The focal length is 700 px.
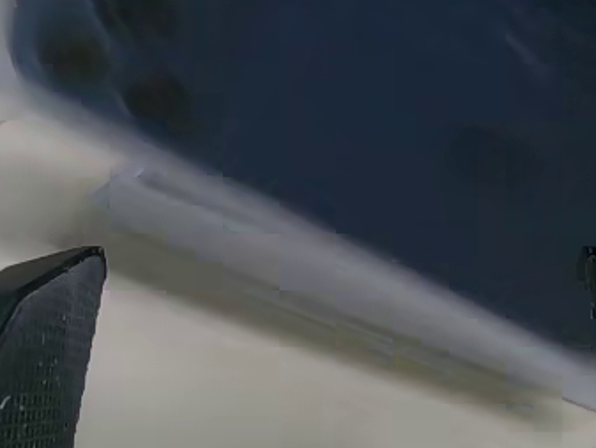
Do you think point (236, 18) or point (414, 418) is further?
point (414, 418)

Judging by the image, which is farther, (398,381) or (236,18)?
(398,381)

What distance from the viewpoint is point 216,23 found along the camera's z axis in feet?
0.457

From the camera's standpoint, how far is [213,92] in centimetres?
15.0

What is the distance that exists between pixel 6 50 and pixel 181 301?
0.094m

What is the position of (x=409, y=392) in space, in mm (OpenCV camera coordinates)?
(32, 48, 201)

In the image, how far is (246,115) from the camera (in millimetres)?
152

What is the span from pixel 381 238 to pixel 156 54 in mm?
66

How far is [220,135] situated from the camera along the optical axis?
0.157 m

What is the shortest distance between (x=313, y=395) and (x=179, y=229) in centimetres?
8.0

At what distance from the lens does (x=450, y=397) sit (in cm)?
20.1

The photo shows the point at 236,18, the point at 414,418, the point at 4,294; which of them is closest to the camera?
the point at 4,294

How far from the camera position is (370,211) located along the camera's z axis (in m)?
0.161

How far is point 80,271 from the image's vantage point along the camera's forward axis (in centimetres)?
9.2

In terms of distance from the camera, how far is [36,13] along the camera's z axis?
14.7 centimetres

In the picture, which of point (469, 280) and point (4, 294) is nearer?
point (4, 294)

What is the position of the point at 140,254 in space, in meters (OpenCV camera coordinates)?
(-0.052, 0.010, 0.231)

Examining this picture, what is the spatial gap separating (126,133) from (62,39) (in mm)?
25

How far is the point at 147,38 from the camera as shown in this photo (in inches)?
5.71

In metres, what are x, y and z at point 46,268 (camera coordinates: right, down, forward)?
(-0.031, 0.005, 0.085)

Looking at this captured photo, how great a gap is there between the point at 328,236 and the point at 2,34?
8.8 centimetres

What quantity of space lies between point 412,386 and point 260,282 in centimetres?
5.9

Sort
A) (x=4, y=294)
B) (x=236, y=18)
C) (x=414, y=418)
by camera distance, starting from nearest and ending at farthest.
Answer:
1. (x=4, y=294)
2. (x=236, y=18)
3. (x=414, y=418)
